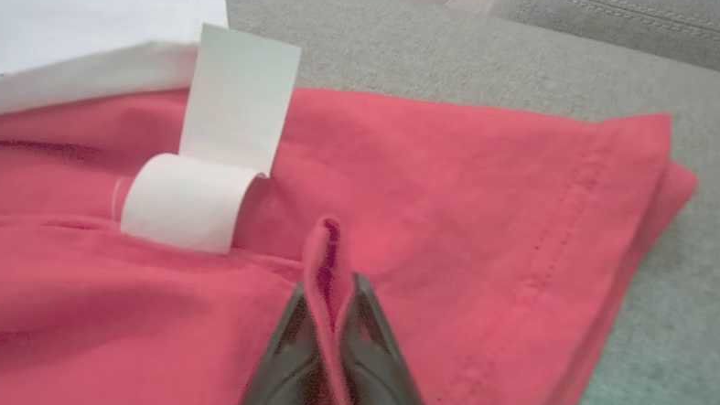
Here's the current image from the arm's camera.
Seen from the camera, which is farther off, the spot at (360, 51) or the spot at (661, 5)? the spot at (661, 5)
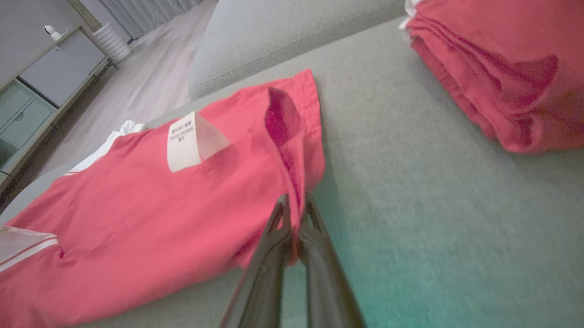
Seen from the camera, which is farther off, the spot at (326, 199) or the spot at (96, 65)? the spot at (96, 65)
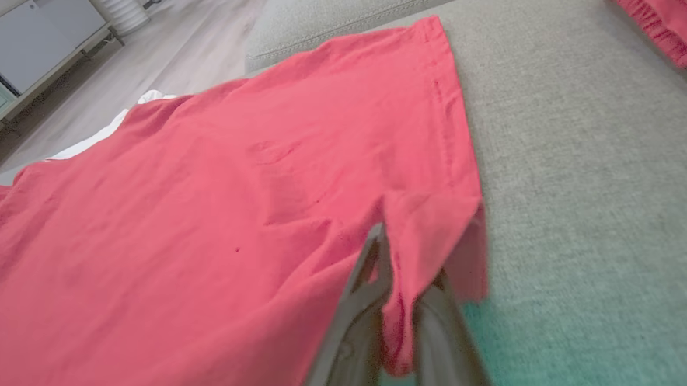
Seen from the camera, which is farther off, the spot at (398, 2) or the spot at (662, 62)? the spot at (398, 2)
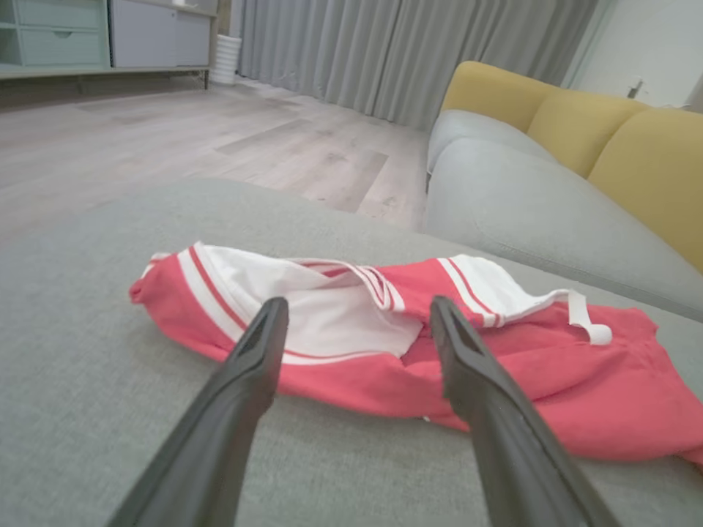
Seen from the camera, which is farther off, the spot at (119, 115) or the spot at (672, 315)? the spot at (119, 115)
